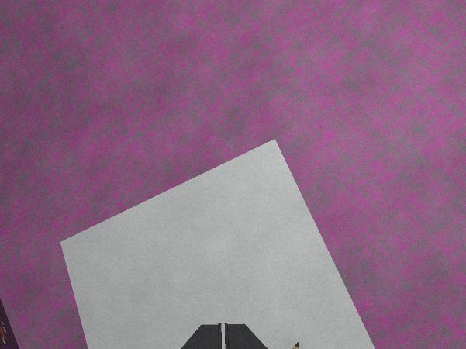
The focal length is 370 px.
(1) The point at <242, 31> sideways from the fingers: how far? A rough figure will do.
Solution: right by 23 mm
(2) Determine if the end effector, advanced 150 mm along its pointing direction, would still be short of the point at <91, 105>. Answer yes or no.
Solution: yes
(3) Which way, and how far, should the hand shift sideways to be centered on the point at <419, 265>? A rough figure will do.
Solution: right by 166 mm
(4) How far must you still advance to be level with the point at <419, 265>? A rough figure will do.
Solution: approx. 206 mm
